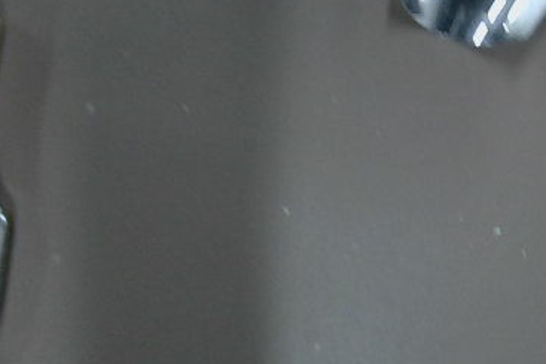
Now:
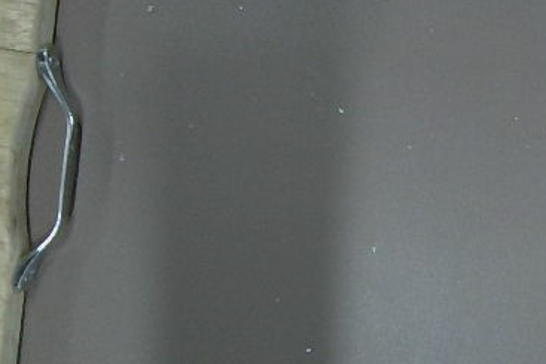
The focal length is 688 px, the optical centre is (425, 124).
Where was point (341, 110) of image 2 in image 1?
[286, 212]
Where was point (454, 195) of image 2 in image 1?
[399, 297]
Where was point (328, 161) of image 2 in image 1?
[271, 263]
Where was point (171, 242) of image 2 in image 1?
[107, 346]
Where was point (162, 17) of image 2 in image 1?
[103, 116]
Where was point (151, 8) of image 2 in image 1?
[90, 106]
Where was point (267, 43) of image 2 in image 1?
[211, 144]
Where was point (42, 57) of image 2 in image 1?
out of view
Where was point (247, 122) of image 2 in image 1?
[189, 224]
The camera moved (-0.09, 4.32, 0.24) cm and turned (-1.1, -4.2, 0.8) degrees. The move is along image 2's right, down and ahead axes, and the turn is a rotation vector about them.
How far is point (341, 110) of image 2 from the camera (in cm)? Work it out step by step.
Match in image 1: (286, 212)
Lens distortion: small
Without the rotation = (286, 212) rotated by (1.1, 4.2, -0.8) degrees = (339, 199)
Parallax in y = 199 - 110 = 89 px
Pixels from centre = 199 - 124 = 75 px
Depth = (focal length × move down - pixels from centre × move ahead) / parallax = (688 × 4.32 - 75 × 0.24) / 89 = (2972.16 - 18) / 89 = 2954.16 / 89 = 33.2 cm
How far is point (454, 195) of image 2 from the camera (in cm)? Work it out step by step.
Match in image 1: (399, 297)
Lens distortion: small
Without the rotation = (399, 297) rotated by (1.1, 4.2, -0.8) degrees = (452, 283)
Parallax in y = 283 - 195 = 88 px
Pixels from centre = 283 - 124 = 159 px
Depth = (focal length × move down - pixels from centre × move ahead) / parallax = (688 × 4.32 - 159 × 0.24) / 88 = (2972.16 - 38.16) / 88 = 2934 / 88 = 33.3 cm
